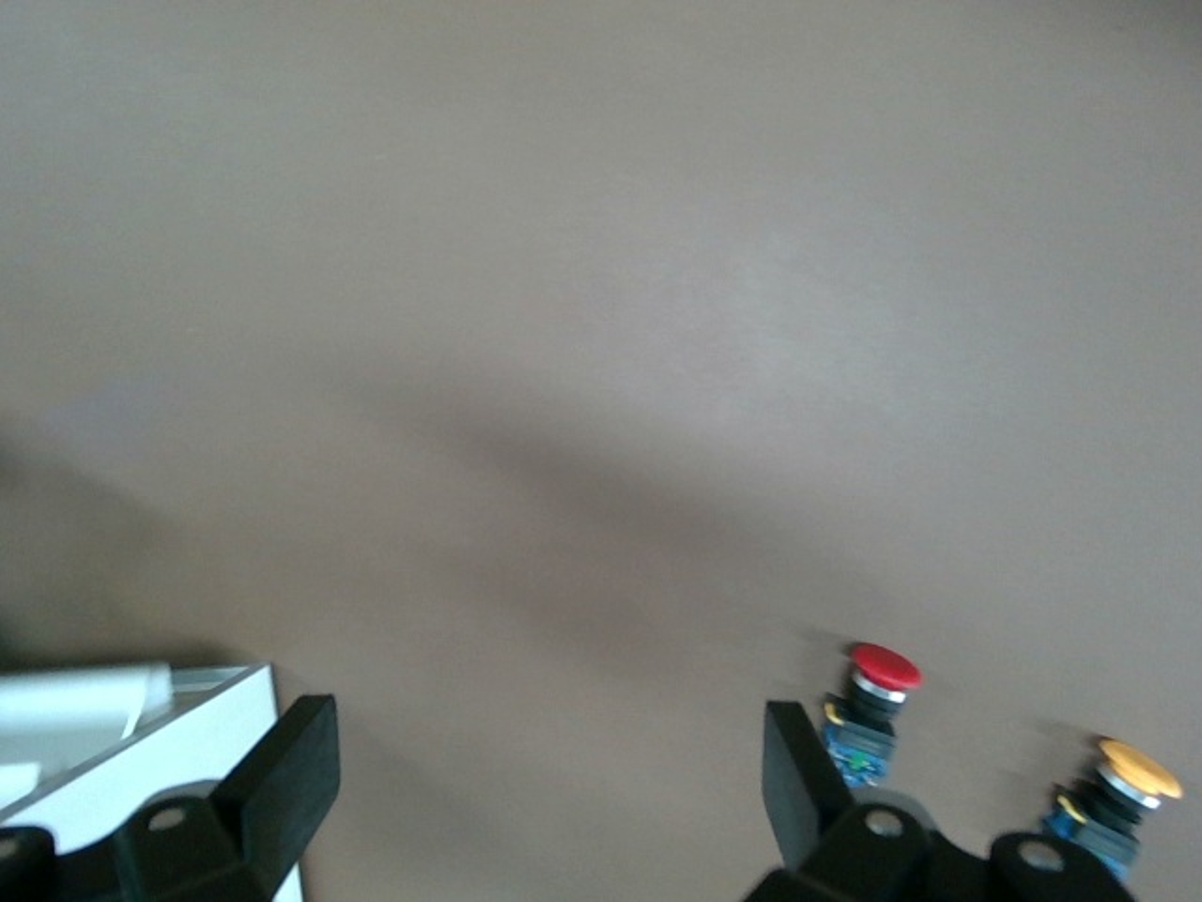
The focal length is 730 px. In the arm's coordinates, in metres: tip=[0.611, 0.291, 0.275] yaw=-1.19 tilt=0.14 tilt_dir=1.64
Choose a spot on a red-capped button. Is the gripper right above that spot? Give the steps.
Red-capped button: at (874, 705)
Spot straight below the gripper: (644, 518)
Offset right in the image ≈ 0.130 m
Offset up in the image ≈ -0.101 m
Image right, in the arm's axes = (cos(yaw), sin(yaw)) = (cos(-1.19), sin(-1.19)) = (0.372, -0.928)
Image up, in the arm's axes = (-sin(yaw), cos(yaw)) = (0.928, 0.372)
Move = offset right × image right + offset up × image up = 0.130 × (0.372, -0.928) + (-0.101) × (0.928, 0.372) = (-0.045, -0.158) m
Goal = tip + move = (0.611, 0.291) + (-0.045, -0.158) = (0.566, 0.133) m
Distance to move = √((-0.045)² + (-0.158)²) = 0.164 m
Lined up (within 0.02 m)? 0.164 ≥ 0.02, so no
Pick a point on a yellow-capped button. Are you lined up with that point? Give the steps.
Yellow-capped button: at (1125, 792)
Spot straight below the gripper: (644, 518)
Offset right in the image ≈ 0.263 m
Offset up in the image ≈ -0.146 m
Image right, in the arm's axes = (cos(yaw), sin(yaw)) = (cos(-1.19), sin(-1.19)) = (0.372, -0.928)
Image up, in the arm's axes = (-sin(yaw), cos(yaw)) = (0.928, 0.372)
Move = offset right × image right + offset up × image up = 0.263 × (0.372, -0.928) + (-0.146) × (0.928, 0.372) = (-0.038, -0.298) m
Goal = tip + move = (0.611, 0.291) + (-0.038, -0.298) = (0.573, -0.007) m
Distance to move = √((-0.038)² + (-0.298)²) = 0.300 m
Lined up (within 0.02 m)? 0.300 ≥ 0.02, so no
